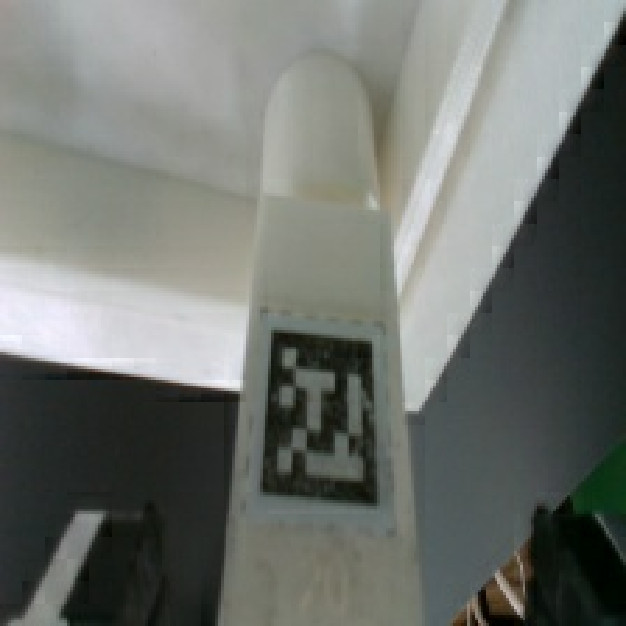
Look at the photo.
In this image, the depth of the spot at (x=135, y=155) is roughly 5.3 inches.
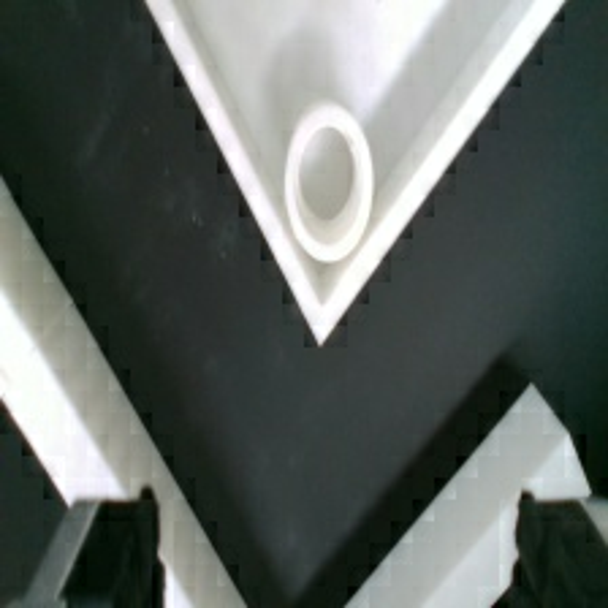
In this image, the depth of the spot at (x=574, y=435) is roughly 8.3 inches.
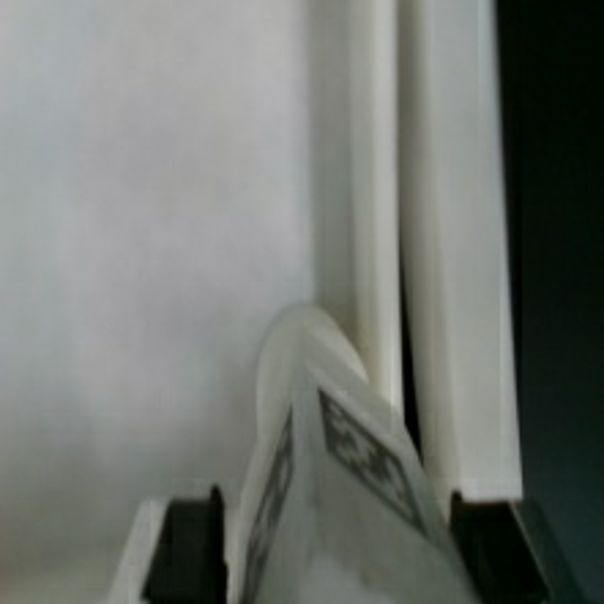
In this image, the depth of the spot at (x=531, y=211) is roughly 6.3 inches.
